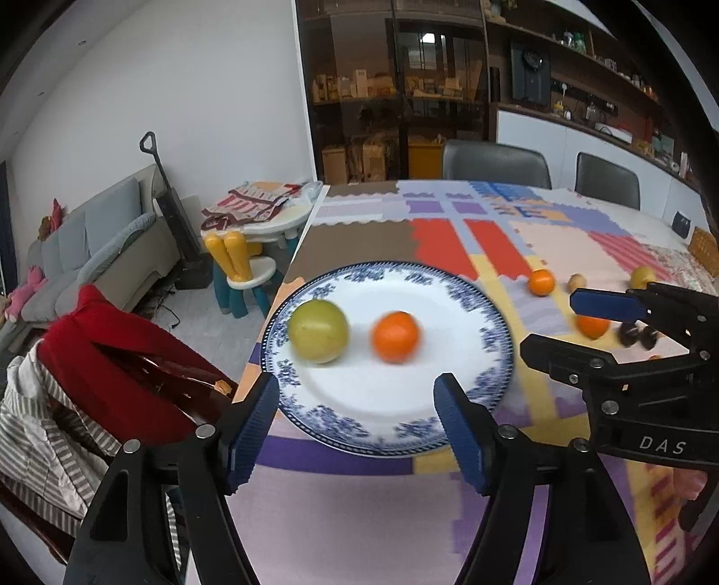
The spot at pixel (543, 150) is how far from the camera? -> 90.9 cm.
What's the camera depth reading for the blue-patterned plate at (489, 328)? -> 22.6 cm.
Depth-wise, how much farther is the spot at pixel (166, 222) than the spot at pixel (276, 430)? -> 136.2 cm.
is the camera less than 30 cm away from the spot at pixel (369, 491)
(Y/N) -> Y.
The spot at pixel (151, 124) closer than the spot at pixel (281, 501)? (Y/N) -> N.
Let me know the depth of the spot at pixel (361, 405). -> 18.9 cm.
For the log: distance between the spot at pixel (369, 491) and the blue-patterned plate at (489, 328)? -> 16.8 cm.
